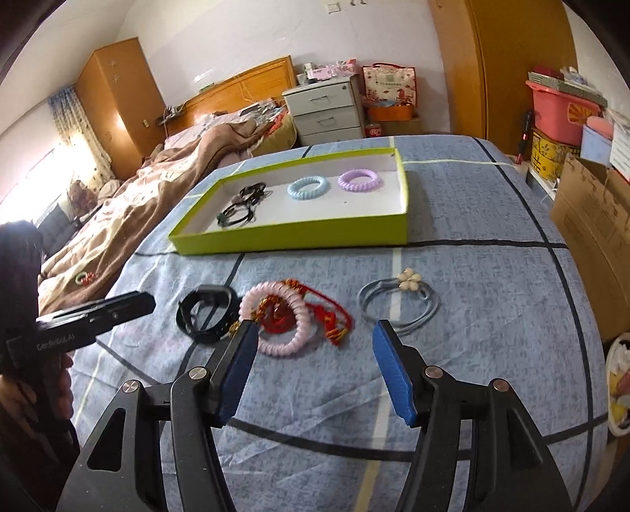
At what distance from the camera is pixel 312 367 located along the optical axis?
147 millimetres

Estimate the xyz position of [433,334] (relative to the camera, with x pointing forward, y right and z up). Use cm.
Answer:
(13.9, 7.8, -4.5)

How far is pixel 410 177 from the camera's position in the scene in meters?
0.270

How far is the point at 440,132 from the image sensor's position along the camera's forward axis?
142.8 cm

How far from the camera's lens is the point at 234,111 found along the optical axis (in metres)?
1.609

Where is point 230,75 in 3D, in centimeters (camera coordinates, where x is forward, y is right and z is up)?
(146.5, -68.1, 155.8)

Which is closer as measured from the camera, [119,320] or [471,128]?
[119,320]

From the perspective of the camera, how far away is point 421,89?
4.038 ft

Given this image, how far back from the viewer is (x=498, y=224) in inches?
7.04

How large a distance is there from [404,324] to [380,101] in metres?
1.605

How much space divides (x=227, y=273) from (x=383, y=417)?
19.4cm

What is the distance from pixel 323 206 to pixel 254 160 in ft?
0.938

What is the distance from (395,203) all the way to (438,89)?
167.8 centimetres

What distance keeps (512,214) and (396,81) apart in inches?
58.75

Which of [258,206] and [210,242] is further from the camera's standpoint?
[258,206]

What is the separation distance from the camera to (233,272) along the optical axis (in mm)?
236

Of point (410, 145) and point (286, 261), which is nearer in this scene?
point (286, 261)

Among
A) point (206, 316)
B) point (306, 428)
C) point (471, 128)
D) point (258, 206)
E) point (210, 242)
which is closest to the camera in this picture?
point (306, 428)

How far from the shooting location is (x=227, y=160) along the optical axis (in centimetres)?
83.3

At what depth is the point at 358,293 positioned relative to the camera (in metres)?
0.179

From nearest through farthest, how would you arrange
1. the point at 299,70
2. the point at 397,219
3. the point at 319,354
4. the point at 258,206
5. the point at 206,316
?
the point at 319,354 → the point at 397,219 → the point at 206,316 → the point at 258,206 → the point at 299,70

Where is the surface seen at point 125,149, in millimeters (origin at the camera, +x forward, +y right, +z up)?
(1637, -1835, 1122)
